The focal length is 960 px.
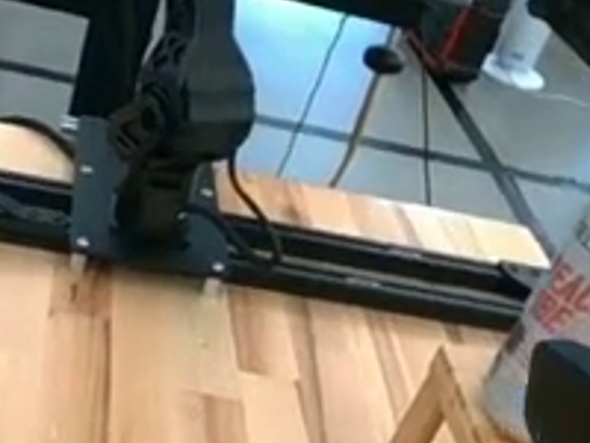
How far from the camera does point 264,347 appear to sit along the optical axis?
0.720m

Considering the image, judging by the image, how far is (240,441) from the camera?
62.9 cm

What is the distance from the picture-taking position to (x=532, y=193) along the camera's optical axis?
3.205 m

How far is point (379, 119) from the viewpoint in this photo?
3.331 m

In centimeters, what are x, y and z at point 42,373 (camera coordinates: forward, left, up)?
(61.6, 16.7, -10.1)

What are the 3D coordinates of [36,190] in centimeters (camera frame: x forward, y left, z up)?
(75.8, 21.1, 2.5)

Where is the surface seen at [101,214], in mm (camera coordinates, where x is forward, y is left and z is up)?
(747, 155, 6)

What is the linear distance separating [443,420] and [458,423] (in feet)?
0.110

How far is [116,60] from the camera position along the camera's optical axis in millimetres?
1097

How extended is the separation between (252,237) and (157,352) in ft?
0.559

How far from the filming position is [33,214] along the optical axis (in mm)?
724

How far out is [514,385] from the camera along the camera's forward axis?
0.462m

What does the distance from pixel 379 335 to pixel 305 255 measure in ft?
0.311

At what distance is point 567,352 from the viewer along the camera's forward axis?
0.108 meters

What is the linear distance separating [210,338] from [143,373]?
7.2 centimetres

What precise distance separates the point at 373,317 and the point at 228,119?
213 millimetres

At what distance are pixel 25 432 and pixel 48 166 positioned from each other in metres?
0.310

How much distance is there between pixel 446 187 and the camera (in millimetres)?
3057
